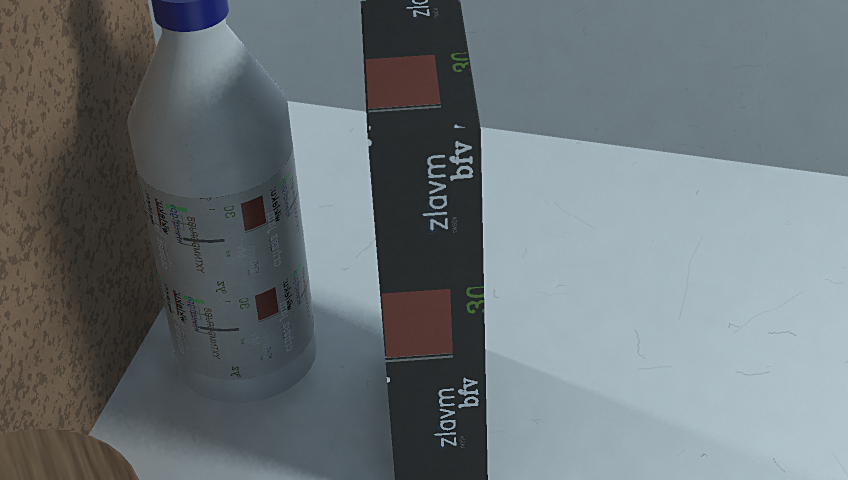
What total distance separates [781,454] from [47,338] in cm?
32.1

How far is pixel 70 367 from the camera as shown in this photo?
24.77 inches

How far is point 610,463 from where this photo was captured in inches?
24.77

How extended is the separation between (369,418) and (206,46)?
0.190 m

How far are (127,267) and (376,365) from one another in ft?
0.415

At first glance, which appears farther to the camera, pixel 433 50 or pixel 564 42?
pixel 564 42

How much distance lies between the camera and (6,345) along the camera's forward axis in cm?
57.1

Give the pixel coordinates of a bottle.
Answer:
(222, 208)

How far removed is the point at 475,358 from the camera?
0.568 metres

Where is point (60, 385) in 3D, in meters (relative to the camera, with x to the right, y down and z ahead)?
(-0.158, 0.063, 0.622)

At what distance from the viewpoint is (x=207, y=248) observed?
61.0 cm

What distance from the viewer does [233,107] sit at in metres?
0.580

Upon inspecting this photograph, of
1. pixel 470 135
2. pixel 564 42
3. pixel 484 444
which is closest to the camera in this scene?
pixel 470 135

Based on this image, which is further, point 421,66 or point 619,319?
point 619,319

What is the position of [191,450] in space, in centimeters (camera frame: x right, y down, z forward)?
(-10.5, 9.5, 64.6)

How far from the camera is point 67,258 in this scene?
61.4cm

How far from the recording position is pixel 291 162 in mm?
617

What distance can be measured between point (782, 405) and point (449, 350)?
0.588ft
